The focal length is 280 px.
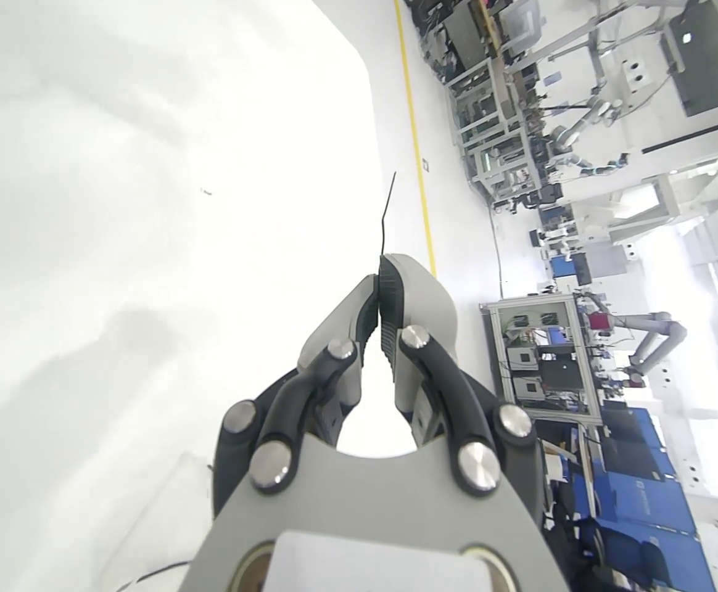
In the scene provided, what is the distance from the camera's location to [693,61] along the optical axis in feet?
8.579

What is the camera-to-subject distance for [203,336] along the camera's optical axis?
0.309m

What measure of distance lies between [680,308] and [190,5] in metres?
5.875

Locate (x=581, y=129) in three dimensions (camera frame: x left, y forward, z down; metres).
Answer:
(-2.636, 2.872, -1.977)

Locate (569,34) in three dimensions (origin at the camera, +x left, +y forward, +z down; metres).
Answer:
(-2.574, 2.871, -3.198)

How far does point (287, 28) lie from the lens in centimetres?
44.7

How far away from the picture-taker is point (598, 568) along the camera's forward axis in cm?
260.3

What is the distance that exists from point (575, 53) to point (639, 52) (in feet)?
2.366

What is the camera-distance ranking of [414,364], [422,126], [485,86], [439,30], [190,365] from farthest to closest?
[485,86], [439,30], [422,126], [190,365], [414,364]

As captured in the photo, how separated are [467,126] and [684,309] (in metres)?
4.018

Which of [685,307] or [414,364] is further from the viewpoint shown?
[685,307]

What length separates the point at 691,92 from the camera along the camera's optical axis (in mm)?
2859

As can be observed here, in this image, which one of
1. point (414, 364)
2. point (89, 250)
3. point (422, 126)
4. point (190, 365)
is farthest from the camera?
point (422, 126)

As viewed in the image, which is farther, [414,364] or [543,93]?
[543,93]

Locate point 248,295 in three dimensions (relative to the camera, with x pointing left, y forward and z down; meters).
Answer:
(0.134, 0.351, -0.004)

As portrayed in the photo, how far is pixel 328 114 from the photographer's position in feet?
1.641

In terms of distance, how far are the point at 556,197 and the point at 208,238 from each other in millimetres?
5920

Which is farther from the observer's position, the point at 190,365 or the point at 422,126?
the point at 422,126

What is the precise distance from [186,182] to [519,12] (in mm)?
4652

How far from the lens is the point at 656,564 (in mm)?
2617

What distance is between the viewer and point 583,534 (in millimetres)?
2892

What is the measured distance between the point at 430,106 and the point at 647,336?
340.4 centimetres

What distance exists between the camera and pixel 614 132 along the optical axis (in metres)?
3.703
